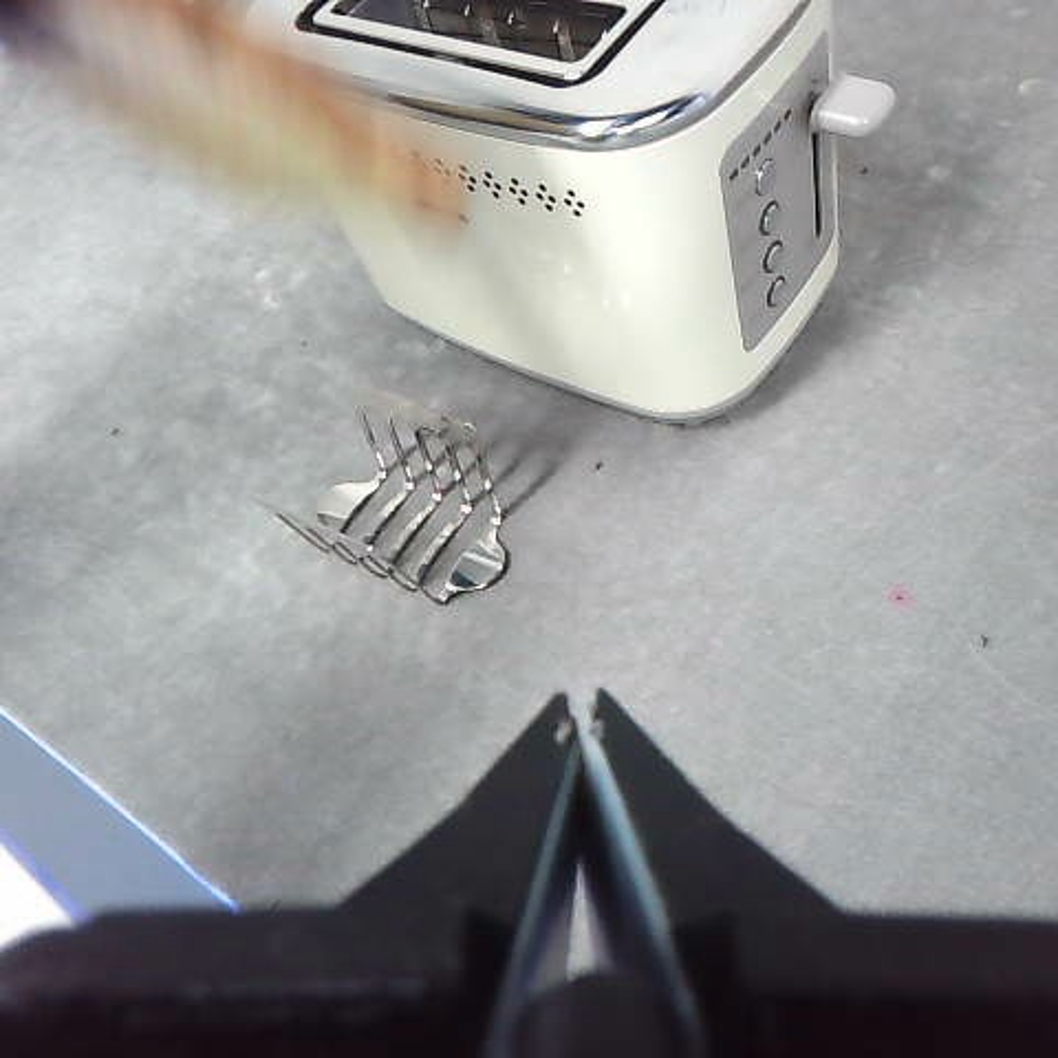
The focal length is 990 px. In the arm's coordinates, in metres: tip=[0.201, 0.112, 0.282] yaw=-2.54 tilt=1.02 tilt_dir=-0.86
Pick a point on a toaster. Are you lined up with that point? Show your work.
Toaster: at (609, 221)
Where the gripper would land if it went straight down: below the picture
Gap right in the picture ≈ -0.012 m
Gap up in the picture ≈ 0.265 m
Picture right, in the arm's axes = (cos(yaw), sin(yaw)) = (cos(-2.54), sin(-2.54)) = (-0.824, -0.566)
Picture up, in the arm's axes = (-sin(yaw), cos(yaw)) = (0.566, -0.824)
Move = gap right · picture right + gap up · picture up = -0.012 · (-0.824, -0.566) + 0.265 · (0.566, -0.824) = (0.160, -0.212) m
Goal = tip + move = (0.201, 0.112) + (0.160, -0.212) = (0.361, -0.100) m
Length of the move = √(0.160² + (-0.212)²) = 0.266 m
Lined up (within 0.02 m)? 0.266 ≥ 0.02, so no
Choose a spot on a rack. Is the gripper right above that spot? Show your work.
Rack: at (413, 519)
Where the gripper would land if it went straight down: below the picture
Gap right in the picture ≈ -0.135 m
Gap up in the picture ≈ 0.253 m
Picture right, in the arm's axes = (cos(yaw), sin(yaw)) = (cos(-2.54), sin(-2.54)) = (-0.824, -0.566)
Picture up, in the arm's axes = (-sin(yaw), cos(yaw)) = (0.566, -0.824)
Move = gap right · picture right + gap up · picture up = -0.135 · (-0.824, -0.566) + 0.253 · (0.566, -0.824) = (0.254, -0.132) m
Goal = tip + move = (0.201, 0.112) + (0.254, -0.132) = (0.455, -0.020) m
Length of the move = √(0.254² + (-0.132)²) = 0.286 m
Lined up (within 0.02 m)? 0.286 ≥ 0.02, so no
